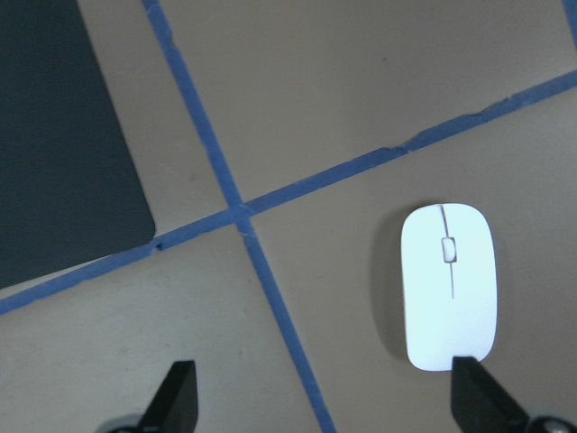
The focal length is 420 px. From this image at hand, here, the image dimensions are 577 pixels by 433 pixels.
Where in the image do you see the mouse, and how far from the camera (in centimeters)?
(448,285), 25.7 centimeters

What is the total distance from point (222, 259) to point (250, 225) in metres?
0.030

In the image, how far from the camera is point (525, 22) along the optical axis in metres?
0.255

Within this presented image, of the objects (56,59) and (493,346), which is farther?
(493,346)

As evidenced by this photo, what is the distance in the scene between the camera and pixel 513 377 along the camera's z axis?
0.954 ft

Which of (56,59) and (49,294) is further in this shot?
(49,294)

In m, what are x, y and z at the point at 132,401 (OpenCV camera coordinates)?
(-0.113, 0.133, 0.293)

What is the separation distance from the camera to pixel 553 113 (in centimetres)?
26.3

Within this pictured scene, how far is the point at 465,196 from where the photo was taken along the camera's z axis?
0.890ft

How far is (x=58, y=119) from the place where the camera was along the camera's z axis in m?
0.262

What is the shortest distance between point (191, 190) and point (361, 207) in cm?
11.1

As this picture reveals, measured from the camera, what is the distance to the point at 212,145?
26.6cm

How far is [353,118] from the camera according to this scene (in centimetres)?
26.4

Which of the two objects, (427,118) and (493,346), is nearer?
(427,118)

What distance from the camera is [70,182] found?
10.56 inches

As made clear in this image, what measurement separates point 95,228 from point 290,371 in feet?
0.535

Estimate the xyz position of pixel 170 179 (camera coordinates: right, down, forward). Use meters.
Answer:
(-0.079, -0.022, 0.269)

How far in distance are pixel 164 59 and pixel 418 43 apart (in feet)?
0.516
